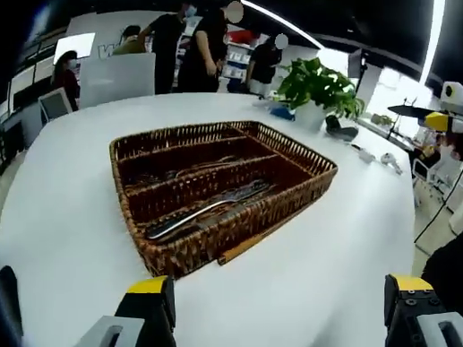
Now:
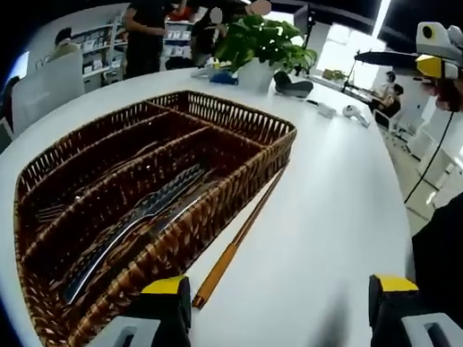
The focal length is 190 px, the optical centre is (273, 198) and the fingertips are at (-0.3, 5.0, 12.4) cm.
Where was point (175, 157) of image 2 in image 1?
[254, 170]
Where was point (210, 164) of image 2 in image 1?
[274, 181]
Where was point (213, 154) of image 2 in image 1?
[278, 175]
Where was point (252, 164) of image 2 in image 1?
[303, 186]
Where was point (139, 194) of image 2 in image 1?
[224, 186]
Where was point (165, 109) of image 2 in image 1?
[243, 134]
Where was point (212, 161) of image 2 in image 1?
[276, 179]
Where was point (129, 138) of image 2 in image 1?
[214, 148]
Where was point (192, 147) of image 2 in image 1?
[264, 166]
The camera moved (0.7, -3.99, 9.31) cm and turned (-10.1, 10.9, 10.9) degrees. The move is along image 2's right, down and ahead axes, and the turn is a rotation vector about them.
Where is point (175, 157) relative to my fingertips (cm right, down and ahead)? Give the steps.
In image 1: (254, 170)
Lens distortion: too large to triangulate
Depth by eye ≈ 18.2 cm
Right of the camera ≈ -10.5 cm
Down from the camera ≈ -4.5 cm
From the fingertips = (right, down, depth) - fingertips = (-10.5, -4.5, 18.2) - (-0.3, 5.0, 12.4) = (-10.2, -9.5, 5.8) cm
Would the fingertips close on that exact spot? no
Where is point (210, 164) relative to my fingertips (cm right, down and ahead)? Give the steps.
In image 1: (274, 181)
Lens distortion: too large to triangulate
Depth by eye ≈ 22.3 cm
Right of the camera ≈ -7.7 cm
Down from the camera ≈ -4.2 cm
From the fingertips = (right, down, depth) - fingertips = (-7.7, -4.2, 22.3) - (-0.3, 5.0, 12.4) = (-7.4, -9.2, 9.9) cm
Would the fingertips close on that exact spot? no
